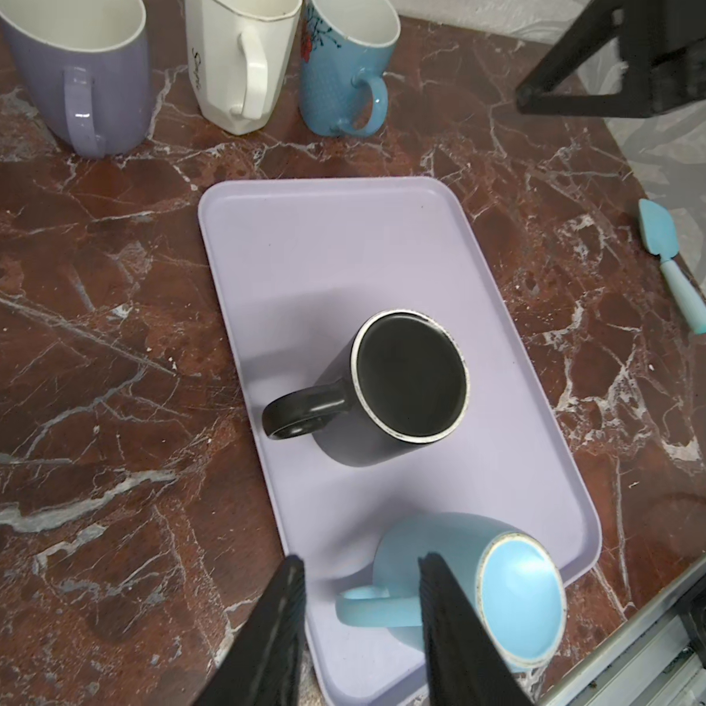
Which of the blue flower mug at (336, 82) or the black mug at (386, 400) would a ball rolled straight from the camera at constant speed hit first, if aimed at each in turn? the black mug
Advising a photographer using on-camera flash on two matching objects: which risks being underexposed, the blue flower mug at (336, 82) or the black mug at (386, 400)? the blue flower mug
